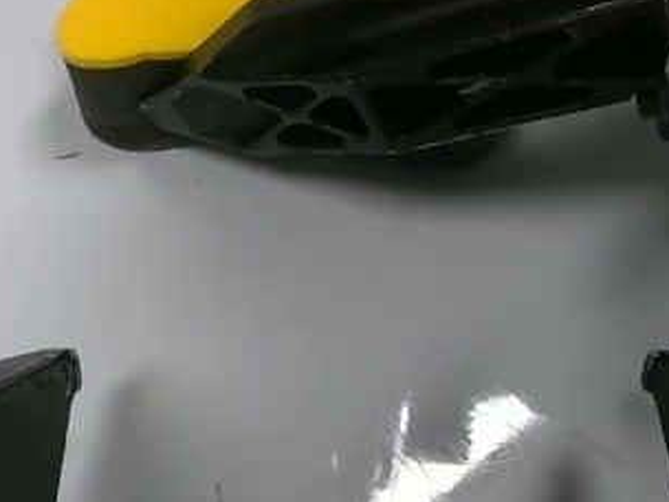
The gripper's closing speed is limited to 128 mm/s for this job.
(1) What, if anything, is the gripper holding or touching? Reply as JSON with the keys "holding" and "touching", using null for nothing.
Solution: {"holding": null, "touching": null}
(2) What's the length of the vector from the spot located at [218, 492] to the spot at [315, 445], in cm?
Solution: Around 1.4 cm.
(3) Is the spot located at [218, 492] out past 27 cm from the camera?
Solution: No.
(4) Between the spot at [12, 263] and the spot at [124, 179], how far is it, in cm?
Solution: roughly 2.2 cm
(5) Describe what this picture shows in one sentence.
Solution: A black object with an openwork side and a yellow end lies across the top of a shiny, scuffed light grey surface, with the dark tips of an open gripper at the left and right edges.
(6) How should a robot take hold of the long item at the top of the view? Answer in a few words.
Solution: Grip it firmly across its narrow width.
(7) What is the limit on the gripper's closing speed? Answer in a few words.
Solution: 128 mm/s
